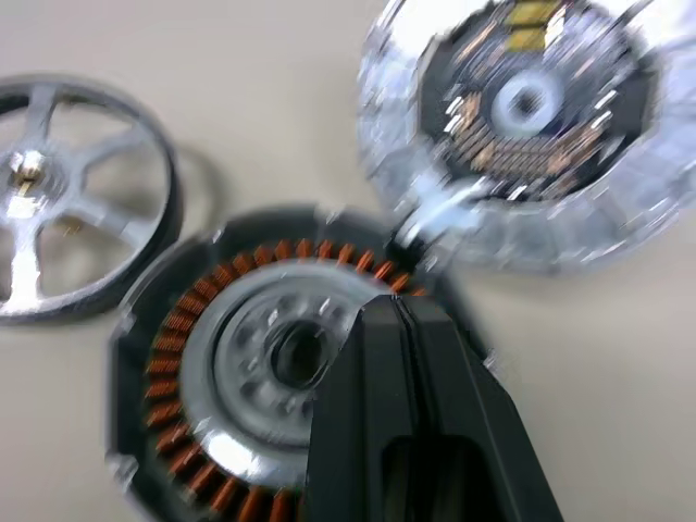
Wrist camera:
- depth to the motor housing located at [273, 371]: 10 cm.
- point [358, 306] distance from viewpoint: 12 cm.
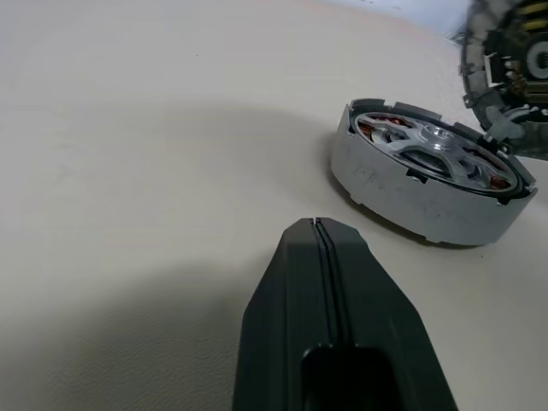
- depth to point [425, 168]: 16 cm.
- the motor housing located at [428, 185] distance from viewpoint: 15 cm.
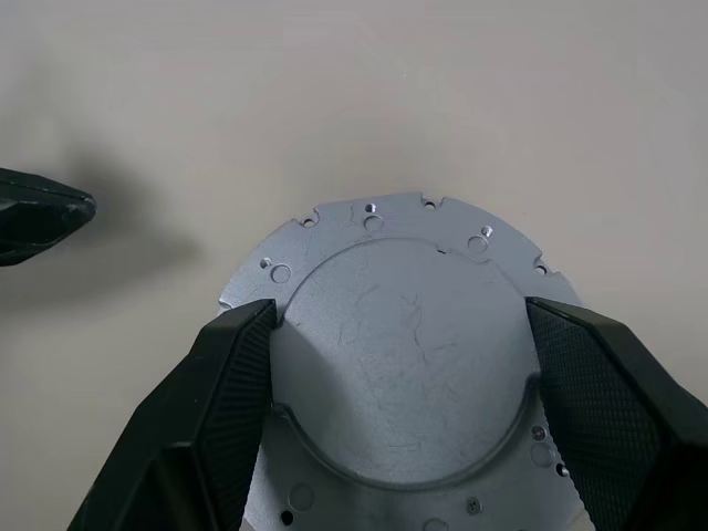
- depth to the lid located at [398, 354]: 9 cm.
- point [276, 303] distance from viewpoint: 10 cm.
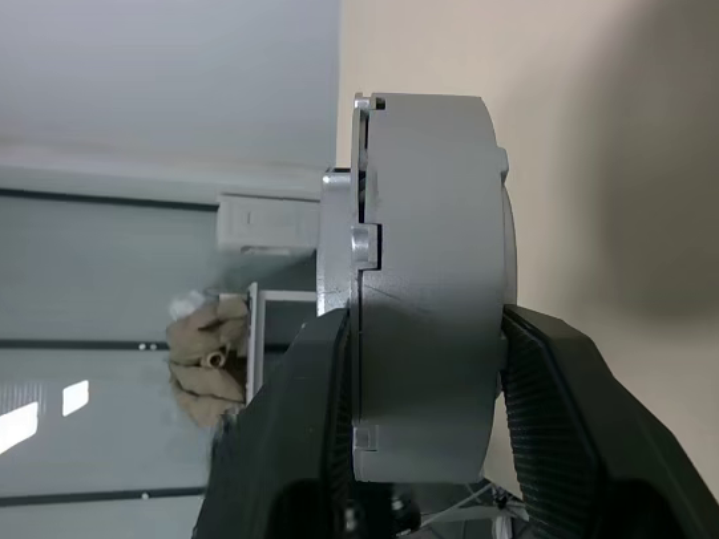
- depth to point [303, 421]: 6 cm.
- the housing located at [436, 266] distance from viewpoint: 9 cm.
